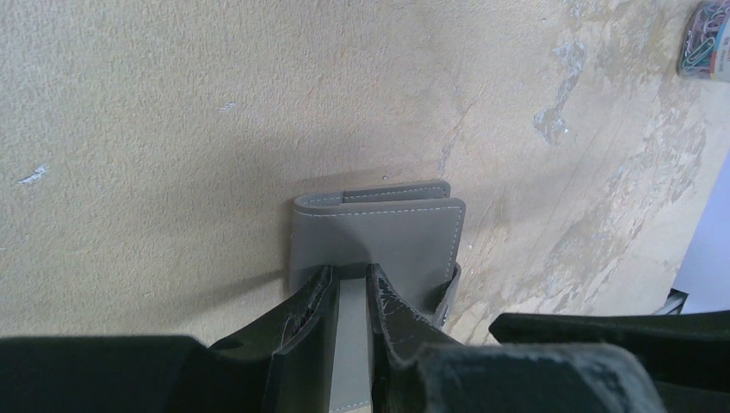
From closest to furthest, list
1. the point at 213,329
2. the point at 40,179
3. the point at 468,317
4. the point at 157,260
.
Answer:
the point at 40,179 < the point at 157,260 < the point at 213,329 < the point at 468,317

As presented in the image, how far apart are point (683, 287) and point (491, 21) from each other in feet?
1.736

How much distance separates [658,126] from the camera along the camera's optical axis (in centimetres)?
29.4

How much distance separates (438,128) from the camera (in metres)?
0.171

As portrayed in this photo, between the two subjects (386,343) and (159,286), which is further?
(159,286)

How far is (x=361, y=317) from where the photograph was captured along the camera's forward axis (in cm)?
16.1

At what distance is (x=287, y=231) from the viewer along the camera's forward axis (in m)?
0.147

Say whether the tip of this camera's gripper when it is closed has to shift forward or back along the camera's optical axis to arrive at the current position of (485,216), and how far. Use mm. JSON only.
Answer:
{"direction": "forward", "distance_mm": 64}

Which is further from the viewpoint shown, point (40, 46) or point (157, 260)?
point (157, 260)

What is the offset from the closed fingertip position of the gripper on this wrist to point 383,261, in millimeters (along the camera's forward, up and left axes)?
(6, 3, -13)

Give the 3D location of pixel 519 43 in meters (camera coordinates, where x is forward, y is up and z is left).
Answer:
(0.181, 0.082, -0.073)

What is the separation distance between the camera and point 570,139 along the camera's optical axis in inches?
9.16

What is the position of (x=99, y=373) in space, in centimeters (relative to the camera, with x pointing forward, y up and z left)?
(3.0, -1.4, 2.2)

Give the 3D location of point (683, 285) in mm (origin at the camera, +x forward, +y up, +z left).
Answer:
(493, -101, -423)

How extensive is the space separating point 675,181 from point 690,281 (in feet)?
0.719

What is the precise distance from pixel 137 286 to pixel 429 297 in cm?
11.7

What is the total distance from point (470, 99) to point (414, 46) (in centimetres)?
4.2

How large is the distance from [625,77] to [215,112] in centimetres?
25.9

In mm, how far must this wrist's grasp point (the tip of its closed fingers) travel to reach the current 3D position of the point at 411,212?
34

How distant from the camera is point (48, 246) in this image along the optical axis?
10.6 centimetres

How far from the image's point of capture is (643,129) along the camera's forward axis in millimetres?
282

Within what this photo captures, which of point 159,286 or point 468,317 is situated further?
point 468,317

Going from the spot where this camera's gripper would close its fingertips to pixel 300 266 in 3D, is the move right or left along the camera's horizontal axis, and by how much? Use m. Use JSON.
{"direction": "left", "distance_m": 0.020}

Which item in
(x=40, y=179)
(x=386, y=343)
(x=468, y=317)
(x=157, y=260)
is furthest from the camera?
(x=468, y=317)

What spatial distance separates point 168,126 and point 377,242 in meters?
0.084

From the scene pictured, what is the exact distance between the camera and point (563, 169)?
24.1cm

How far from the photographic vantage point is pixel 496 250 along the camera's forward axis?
0.231 m
